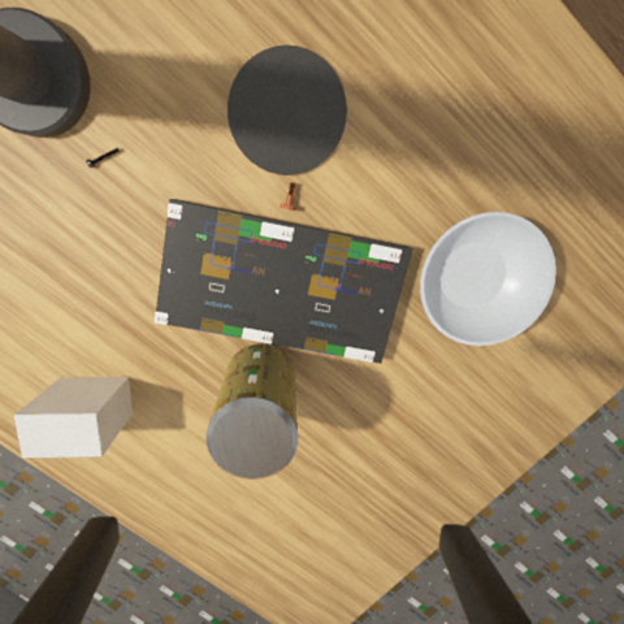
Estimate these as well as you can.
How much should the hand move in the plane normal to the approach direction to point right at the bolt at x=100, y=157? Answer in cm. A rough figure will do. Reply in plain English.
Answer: To center the bolt at x=100, y=157 on the tool axis, the gripper moves 16 cm to the left and 11 cm up.
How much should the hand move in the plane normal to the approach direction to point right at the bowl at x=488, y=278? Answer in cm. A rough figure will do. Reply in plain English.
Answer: To center the bowl on the tool axis, the gripper moves 19 cm to the right and 0 cm up.
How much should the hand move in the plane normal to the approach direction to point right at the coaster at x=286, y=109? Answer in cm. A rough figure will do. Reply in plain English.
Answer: To center the coaster on the tool axis, the gripper moves 0 cm to the right and 15 cm up.
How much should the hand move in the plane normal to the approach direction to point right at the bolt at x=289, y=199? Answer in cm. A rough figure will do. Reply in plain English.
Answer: To center the bolt at x=289, y=199 on the tool axis, the gripper moves 0 cm to the right and 7 cm up.
